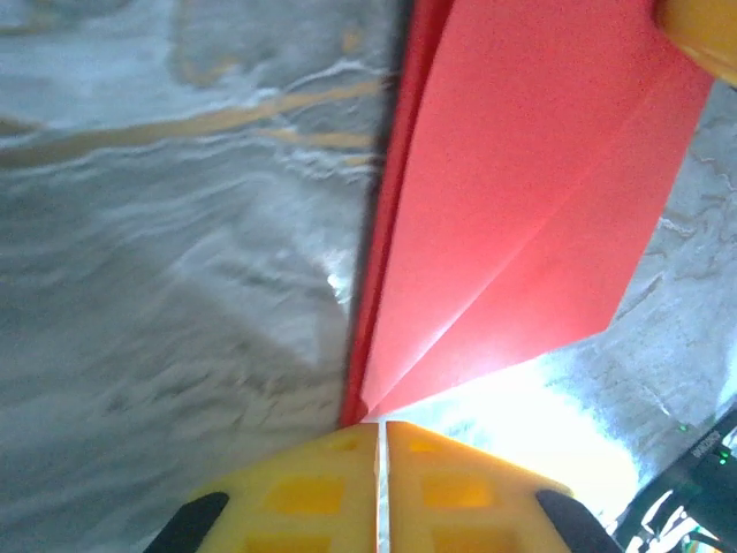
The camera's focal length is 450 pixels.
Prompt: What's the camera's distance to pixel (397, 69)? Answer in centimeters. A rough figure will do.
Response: The depth is 6cm.

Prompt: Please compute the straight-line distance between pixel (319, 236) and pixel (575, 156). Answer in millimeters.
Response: They're about 57mm apart.

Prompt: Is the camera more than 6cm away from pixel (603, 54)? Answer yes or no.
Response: yes

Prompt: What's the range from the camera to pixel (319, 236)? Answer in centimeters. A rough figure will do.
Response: I'd estimate 6cm.

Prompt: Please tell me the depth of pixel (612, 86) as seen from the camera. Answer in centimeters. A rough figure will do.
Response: Its depth is about 9cm.

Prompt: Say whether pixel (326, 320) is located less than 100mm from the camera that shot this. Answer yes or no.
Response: yes

